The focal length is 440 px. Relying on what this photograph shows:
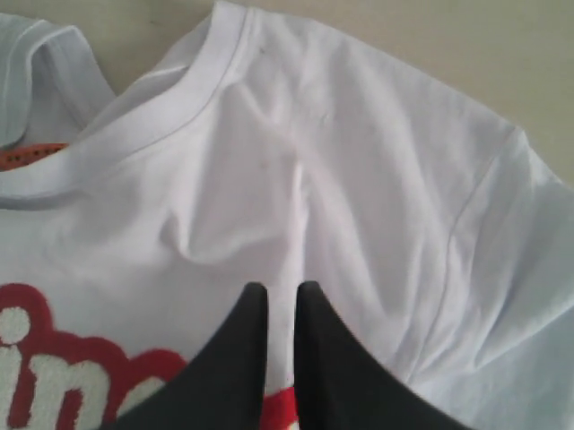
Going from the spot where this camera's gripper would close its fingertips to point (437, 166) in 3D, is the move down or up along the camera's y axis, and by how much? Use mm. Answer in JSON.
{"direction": "up", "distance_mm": 46}

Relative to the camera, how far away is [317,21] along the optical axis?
0.222 meters

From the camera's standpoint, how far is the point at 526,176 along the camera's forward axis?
0.199 m

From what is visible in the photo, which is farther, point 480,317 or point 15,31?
point 15,31

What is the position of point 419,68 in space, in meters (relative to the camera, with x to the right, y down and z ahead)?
(0.065, -0.062, 0.215)

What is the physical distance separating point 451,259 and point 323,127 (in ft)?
0.273

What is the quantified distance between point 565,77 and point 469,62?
0.043 meters

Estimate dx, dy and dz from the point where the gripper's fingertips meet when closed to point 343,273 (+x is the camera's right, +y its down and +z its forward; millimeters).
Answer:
(26, 2, 72)

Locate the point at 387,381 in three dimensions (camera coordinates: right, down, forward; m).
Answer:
(0.017, 0.031, 0.074)

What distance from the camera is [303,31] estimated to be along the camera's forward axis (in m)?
0.219

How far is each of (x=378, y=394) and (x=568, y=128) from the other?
0.187 m

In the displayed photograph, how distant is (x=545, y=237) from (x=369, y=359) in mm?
149

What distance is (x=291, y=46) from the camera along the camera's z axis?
218 mm

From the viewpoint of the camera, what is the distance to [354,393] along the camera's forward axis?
0.069 metres

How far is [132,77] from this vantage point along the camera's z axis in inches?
9.19

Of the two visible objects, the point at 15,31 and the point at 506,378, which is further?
the point at 15,31

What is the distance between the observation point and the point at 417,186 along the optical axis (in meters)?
0.200

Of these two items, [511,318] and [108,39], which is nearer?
[511,318]

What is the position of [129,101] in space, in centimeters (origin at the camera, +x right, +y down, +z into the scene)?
(-7.3, -4.5, 21.0)

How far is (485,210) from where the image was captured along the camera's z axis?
0.200 metres

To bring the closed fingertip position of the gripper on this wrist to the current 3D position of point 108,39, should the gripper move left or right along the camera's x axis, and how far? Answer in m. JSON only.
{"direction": "left", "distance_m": 0.094}

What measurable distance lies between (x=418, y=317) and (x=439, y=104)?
99mm

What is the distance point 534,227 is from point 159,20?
0.684 ft

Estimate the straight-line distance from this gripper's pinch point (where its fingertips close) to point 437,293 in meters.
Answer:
0.095

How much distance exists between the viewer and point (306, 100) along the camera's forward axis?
214 millimetres
